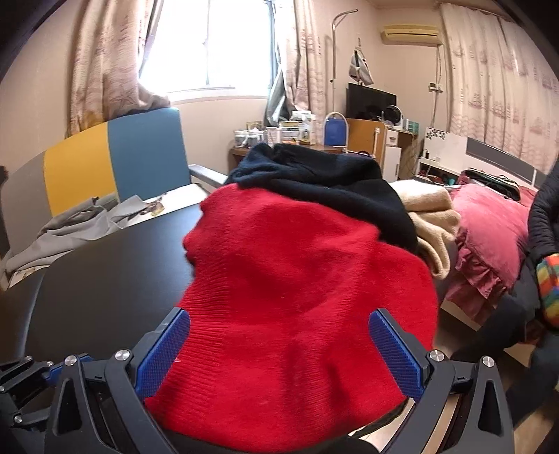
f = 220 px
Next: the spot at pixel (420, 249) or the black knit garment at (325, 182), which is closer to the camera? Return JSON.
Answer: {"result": "spot at pixel (420, 249)"}
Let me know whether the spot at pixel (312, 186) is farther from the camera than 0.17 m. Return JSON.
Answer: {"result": true}
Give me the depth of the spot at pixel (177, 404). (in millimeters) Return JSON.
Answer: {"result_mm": 126}
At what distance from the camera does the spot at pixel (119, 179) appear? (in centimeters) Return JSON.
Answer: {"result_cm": 75.9}
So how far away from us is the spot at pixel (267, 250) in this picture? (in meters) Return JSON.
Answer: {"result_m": 0.224}
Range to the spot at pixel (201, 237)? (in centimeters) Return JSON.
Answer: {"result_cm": 28.8}
